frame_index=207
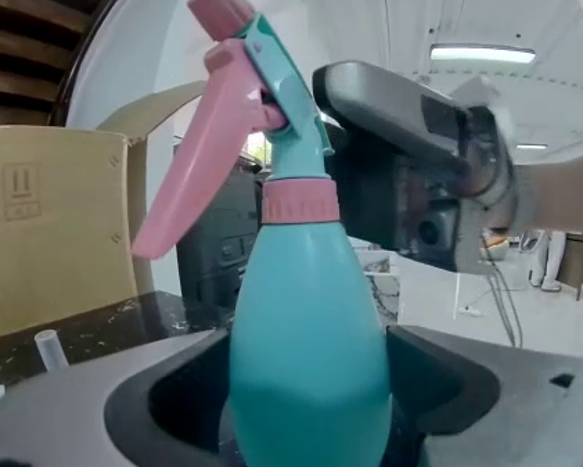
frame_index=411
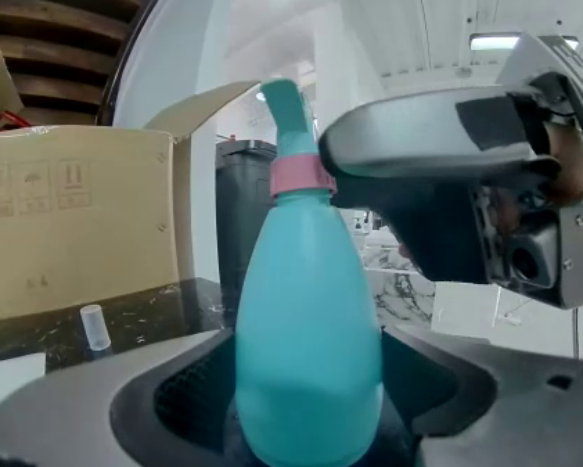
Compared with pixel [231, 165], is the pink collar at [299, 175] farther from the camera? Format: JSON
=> {"estimate": false}
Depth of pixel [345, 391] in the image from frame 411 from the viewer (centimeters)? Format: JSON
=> {"estimate_cm": 6.3}
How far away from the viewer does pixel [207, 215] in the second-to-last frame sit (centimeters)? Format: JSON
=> {"estimate_cm": 86.4}
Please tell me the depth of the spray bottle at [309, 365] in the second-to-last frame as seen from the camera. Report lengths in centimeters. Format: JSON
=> {"estimate_cm": 7.9}
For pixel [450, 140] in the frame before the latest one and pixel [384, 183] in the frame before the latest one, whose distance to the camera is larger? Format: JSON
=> {"estimate": "pixel [384, 183] in the frame before the latest one"}
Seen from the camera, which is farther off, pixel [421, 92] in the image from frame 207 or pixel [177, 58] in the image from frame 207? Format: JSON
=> {"estimate": "pixel [177, 58] in the image from frame 207"}
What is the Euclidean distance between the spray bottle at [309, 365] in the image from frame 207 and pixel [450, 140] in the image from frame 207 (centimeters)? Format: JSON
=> {"estimate_cm": 13.2}
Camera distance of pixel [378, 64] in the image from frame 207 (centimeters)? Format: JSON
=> {"estimate_cm": 208.6}
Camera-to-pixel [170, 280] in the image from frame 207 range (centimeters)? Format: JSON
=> {"estimate_cm": 61.5}
